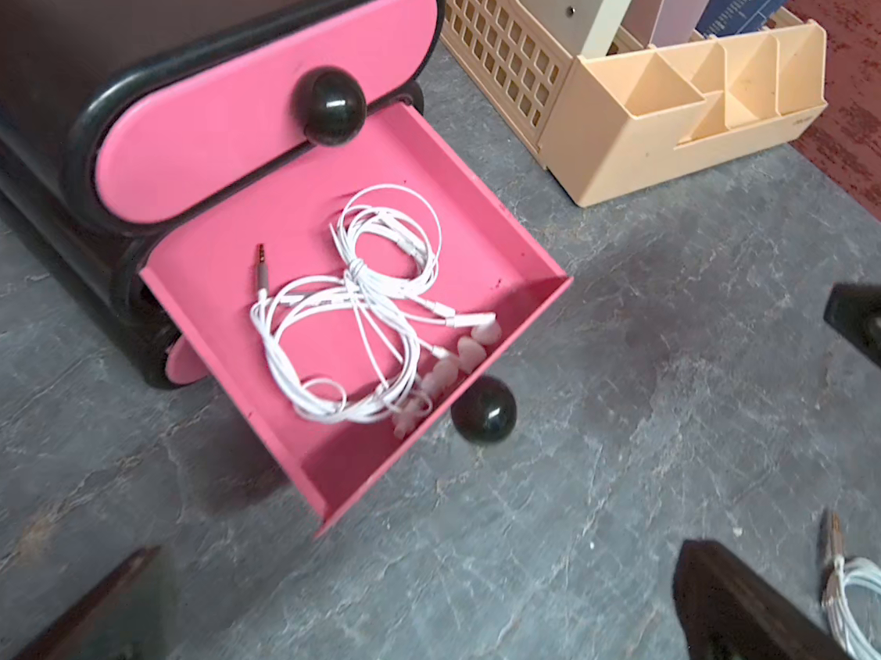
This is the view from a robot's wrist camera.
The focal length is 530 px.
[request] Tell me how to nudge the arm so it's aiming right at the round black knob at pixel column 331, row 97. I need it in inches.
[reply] 1.5 inches to the left and 2.0 inches up in the gripper frame.
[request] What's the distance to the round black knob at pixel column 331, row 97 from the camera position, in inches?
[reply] Its depth is about 8.2 inches.
